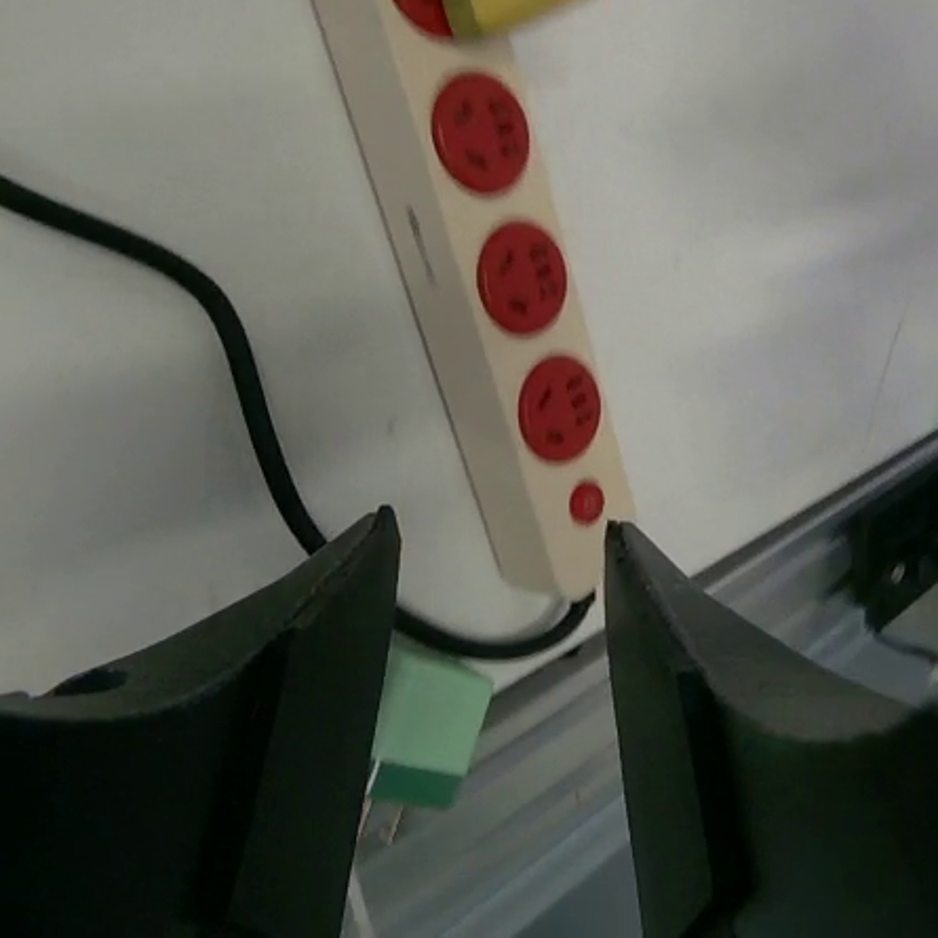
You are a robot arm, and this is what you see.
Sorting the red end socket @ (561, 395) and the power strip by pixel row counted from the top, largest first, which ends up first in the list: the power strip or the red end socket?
the red end socket
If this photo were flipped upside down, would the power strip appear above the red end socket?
no
